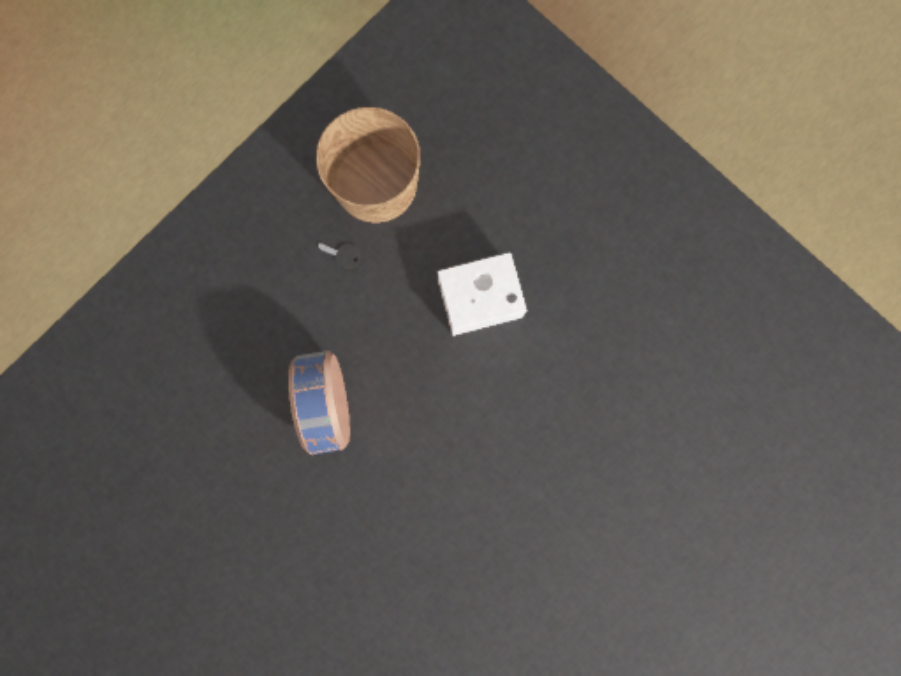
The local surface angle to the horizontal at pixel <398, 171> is 0 deg.
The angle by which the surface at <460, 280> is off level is 0 deg.
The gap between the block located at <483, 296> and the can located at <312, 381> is 10.5 centimeters.
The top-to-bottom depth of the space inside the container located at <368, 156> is 6.3 centimeters.
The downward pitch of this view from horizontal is 83 deg.
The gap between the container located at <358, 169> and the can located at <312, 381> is 12.6 centimeters.
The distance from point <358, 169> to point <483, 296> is 17.9 centimeters.
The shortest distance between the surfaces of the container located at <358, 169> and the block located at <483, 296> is 7.0 centimeters.
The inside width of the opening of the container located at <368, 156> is 8.6 centimeters.
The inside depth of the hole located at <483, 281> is 1.0 centimeters.
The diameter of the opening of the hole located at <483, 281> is 1.7 centimeters.
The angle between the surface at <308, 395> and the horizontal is 6 deg.
